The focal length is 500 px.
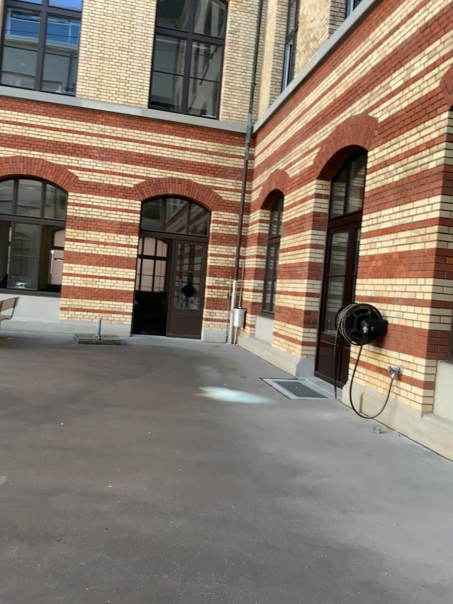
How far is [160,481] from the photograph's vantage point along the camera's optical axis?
3426mm

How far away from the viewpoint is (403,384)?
4.98 m

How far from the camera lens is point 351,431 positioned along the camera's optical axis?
15.6ft

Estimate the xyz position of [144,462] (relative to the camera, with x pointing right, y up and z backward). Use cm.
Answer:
(-62, -121, -376)

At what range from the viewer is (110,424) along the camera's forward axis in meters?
4.62

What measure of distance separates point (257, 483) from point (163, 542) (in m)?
1.01

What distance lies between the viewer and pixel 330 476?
368cm

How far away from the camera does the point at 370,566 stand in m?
2.52

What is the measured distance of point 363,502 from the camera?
3268mm

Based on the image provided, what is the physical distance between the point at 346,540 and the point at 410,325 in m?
2.72

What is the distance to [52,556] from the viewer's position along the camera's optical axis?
2.45m

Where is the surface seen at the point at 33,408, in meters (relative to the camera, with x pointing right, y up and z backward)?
(-1.91, -1.06, -4.94)

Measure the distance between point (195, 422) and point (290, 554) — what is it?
7.75ft

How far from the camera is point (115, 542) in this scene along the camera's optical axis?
260cm

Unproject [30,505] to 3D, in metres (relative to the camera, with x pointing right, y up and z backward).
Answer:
(-1.15, -1.20, -2.95)
